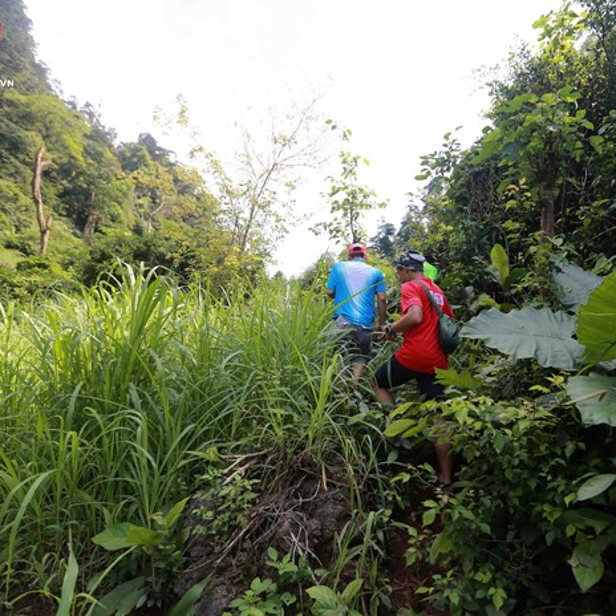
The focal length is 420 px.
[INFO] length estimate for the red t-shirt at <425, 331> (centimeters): 65
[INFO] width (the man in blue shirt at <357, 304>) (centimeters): 46
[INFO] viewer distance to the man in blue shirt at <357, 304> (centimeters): 367
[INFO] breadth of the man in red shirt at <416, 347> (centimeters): 46
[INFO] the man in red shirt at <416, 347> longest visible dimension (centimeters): 163
